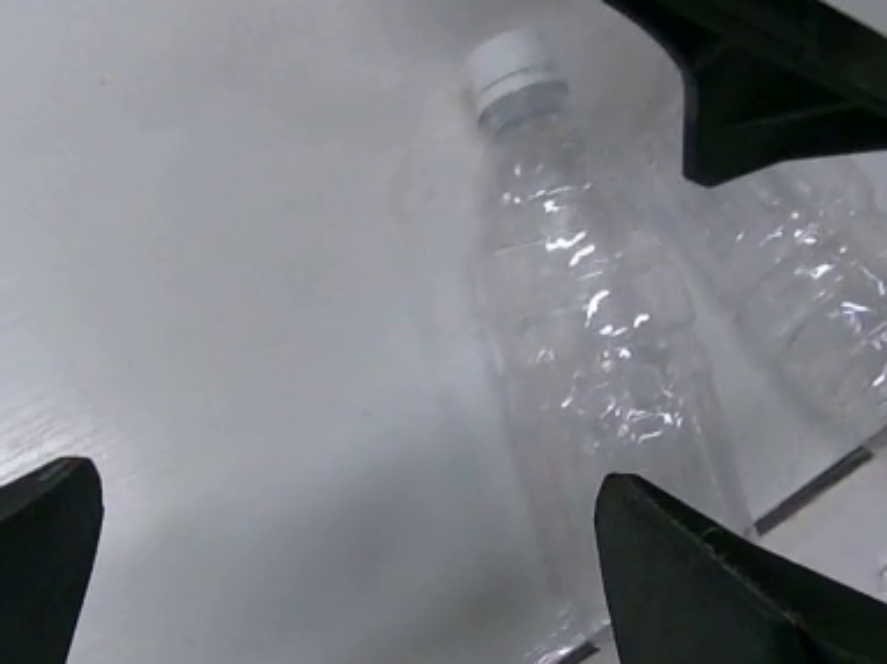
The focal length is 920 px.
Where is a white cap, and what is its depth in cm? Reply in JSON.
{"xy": [511, 63], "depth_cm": 30.9}
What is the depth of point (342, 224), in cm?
33.0
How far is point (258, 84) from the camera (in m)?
0.330
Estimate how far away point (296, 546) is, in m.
0.310
